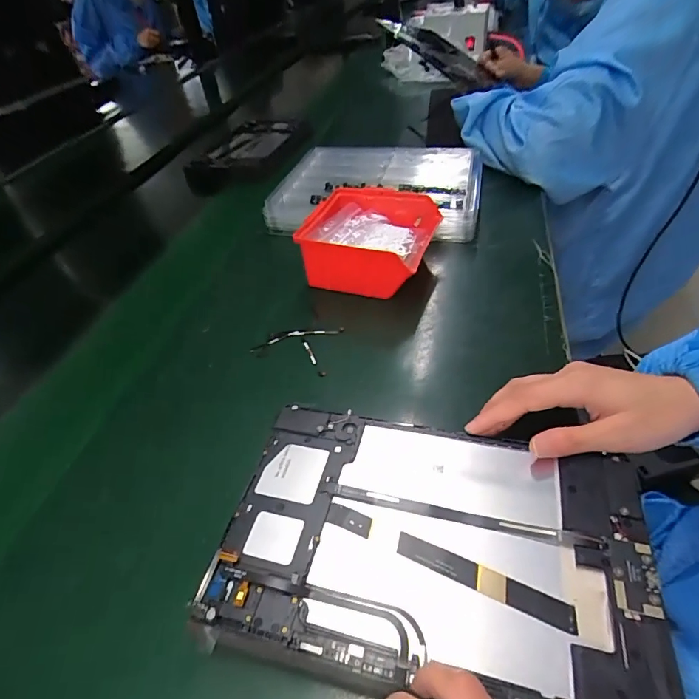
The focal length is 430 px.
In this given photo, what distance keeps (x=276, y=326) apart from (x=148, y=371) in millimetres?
132

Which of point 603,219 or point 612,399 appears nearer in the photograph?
point 612,399

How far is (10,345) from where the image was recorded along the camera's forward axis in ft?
2.937

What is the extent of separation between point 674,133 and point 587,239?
18.1cm

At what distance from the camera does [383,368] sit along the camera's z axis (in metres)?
0.408

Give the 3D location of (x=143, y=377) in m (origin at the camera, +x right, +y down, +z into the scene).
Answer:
(-0.197, 0.027, 0.416)

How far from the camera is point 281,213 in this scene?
582 millimetres

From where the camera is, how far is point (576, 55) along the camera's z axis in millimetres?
572

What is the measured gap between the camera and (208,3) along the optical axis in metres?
1.691

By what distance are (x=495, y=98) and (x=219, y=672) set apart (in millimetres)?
736

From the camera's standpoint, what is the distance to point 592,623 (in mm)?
220

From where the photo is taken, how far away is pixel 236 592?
0.248 meters

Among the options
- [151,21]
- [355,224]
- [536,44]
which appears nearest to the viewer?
[355,224]

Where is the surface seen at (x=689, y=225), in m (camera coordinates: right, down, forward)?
(0.604, -0.220, 0.772)

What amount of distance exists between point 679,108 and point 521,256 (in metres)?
0.381

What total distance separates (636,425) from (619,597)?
102 mm

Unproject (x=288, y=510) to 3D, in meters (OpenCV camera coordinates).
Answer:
(-0.040, 0.106, 0.286)

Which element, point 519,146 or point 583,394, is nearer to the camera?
point 583,394

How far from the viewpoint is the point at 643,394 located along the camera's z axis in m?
0.279

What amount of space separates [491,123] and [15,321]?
973mm

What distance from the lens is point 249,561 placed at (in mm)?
262

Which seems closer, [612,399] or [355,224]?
[612,399]

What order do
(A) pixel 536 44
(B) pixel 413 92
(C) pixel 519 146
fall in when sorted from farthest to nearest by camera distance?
(A) pixel 536 44 > (B) pixel 413 92 > (C) pixel 519 146
